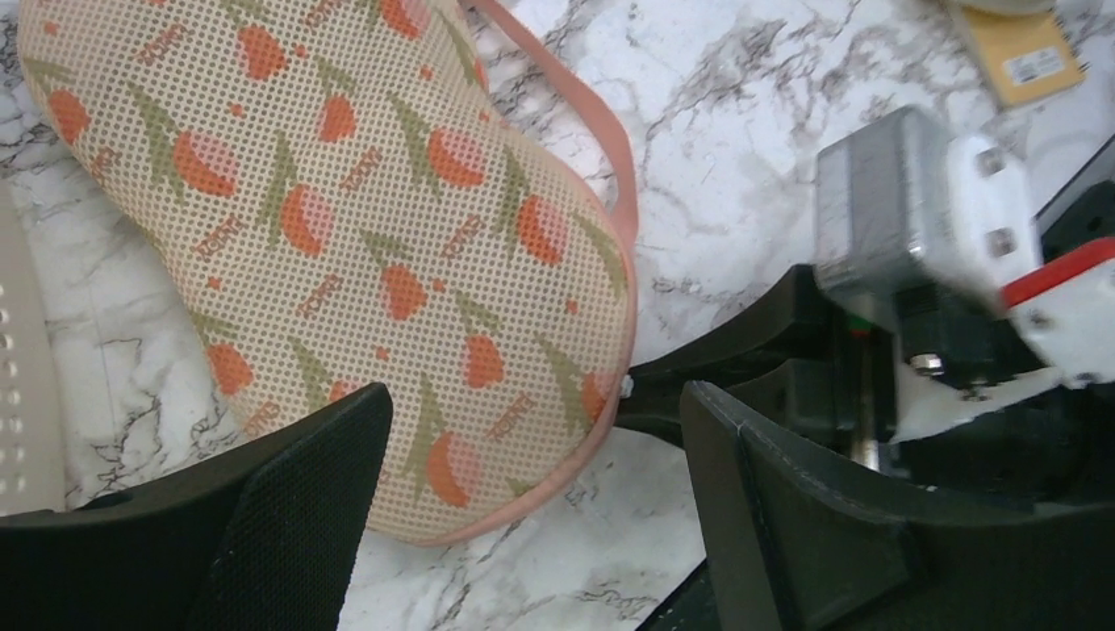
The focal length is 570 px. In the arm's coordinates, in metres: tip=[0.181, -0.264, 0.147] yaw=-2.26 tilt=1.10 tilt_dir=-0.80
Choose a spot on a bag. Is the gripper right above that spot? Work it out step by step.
Bag: at (392, 250)
Going straight down, the gripper lands at: (495, 412)
Error right in the picture ≈ -0.045 m
Error up in the picture ≈ 0.065 m
Picture right, in the arm's axes = (cos(yaw), sin(yaw)) = (cos(-2.26), sin(-2.26)) = (-0.636, -0.772)
Picture up, in the arm's axes = (-sin(yaw), cos(yaw)) = (0.772, -0.636)
Move = error right × picture right + error up × picture up = -0.045 × (-0.636, -0.772) + 0.065 × (0.772, -0.636) = (0.079, -0.007) m
Goal = tip + move = (0.181, -0.264) + (0.079, -0.007) = (0.260, -0.271) m
Length of the move = √(0.079² + (-0.007)²) = 0.079 m
Lined up (within 0.02 m)? 0.079 ≥ 0.02, so no
